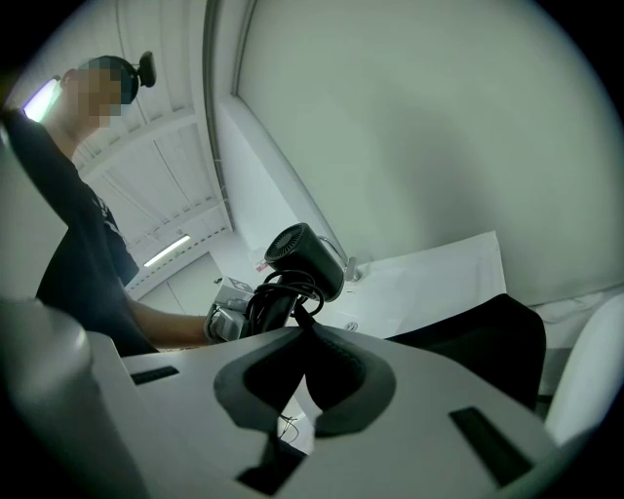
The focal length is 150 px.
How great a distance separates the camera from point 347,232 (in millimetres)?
803

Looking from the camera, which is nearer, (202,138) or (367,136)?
(367,136)

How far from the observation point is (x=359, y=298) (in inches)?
21.87

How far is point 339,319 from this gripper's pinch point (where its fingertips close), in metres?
0.617

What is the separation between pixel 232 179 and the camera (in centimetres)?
161.9

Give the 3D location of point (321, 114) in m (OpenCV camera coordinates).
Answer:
(0.036, -0.601, 0.514)

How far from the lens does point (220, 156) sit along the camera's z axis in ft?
5.032

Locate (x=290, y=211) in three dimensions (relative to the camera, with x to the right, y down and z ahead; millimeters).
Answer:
(-140, -233, 875)

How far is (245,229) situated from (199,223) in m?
1.496

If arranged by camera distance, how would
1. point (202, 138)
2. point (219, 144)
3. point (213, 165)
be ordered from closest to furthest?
1. point (202, 138)
2. point (219, 144)
3. point (213, 165)

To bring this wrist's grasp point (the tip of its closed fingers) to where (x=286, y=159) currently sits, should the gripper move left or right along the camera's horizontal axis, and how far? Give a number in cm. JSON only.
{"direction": "left", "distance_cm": 17.0}

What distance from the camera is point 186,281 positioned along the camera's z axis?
3672 mm

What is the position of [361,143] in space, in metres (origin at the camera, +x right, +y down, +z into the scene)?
(0.184, -0.408, 0.477)

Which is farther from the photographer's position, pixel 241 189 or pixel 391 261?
pixel 241 189

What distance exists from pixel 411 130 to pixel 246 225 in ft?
8.151

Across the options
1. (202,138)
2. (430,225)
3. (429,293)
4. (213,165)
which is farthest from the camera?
(213,165)

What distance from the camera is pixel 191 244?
11.680 ft

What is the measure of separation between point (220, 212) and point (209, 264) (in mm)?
1744

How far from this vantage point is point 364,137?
1.489ft

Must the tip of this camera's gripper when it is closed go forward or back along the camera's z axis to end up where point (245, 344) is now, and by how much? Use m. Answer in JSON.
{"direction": "back", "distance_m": 0.033}

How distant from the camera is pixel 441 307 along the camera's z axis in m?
0.278

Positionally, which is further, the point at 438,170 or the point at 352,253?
the point at 352,253

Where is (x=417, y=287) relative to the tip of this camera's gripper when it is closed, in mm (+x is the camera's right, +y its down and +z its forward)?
(306, 55, 256)

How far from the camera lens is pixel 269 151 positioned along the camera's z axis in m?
0.850

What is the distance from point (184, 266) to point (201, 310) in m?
1.458

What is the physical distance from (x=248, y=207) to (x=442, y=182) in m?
1.773

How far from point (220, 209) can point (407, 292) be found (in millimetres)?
3650
